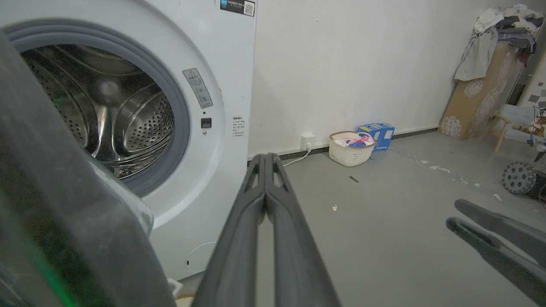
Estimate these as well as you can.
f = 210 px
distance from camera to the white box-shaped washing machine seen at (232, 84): 0.418m.
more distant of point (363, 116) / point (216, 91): Point (363, 116).
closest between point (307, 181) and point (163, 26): Point (163, 26).
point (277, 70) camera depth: 1.036m.
